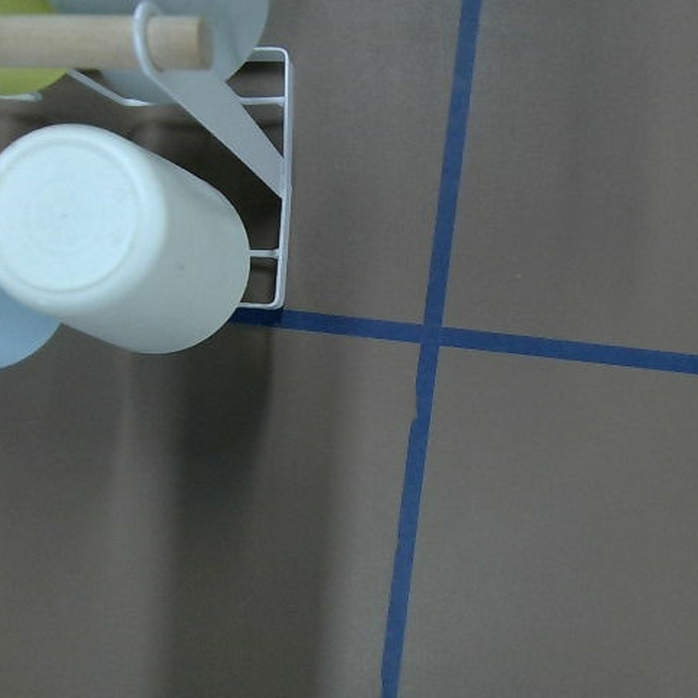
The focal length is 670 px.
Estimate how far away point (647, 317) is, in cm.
34.6
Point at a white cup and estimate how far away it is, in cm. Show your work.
Location: (99, 233)
Edges: (68, 324), (154, 154)
Span in pixels = √((154 − 68)² + (324 − 154)²) = 191 px
Physical span ≈ 5.8 cm
Distance = focal length × physical span / span in pixels = 670 × 5.8 / 191 = 20.3 cm
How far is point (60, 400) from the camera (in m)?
0.358
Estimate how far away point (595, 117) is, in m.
0.346
